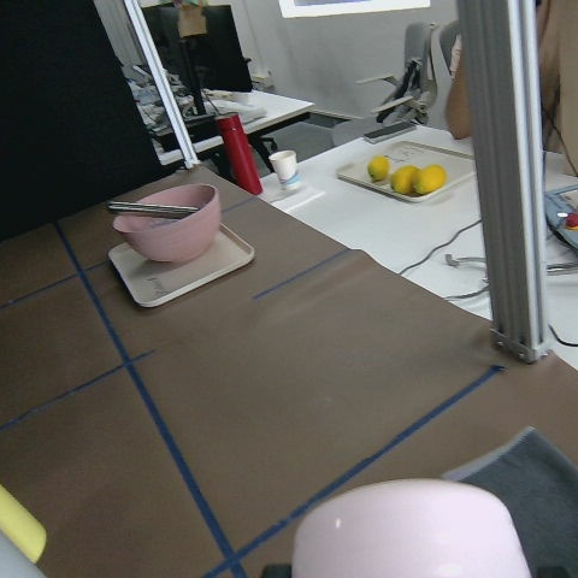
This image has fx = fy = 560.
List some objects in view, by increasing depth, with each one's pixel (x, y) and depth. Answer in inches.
pink bowl: [413, 528]; 4.8 in
pink bowl: [155, 239]; 38.2 in
beige tray: [151, 283]; 39.3 in
yellow lemon: [430, 178]; 51.3 in
yellow lemon: [401, 181]; 52.5 in
beige tray: [456, 175]; 54.1 in
yellow lemon: [378, 167]; 56.4 in
red bottle: [236, 145]; 57.5 in
white paper cup: [284, 164]; 59.3 in
smartphone: [393, 130]; 70.1 in

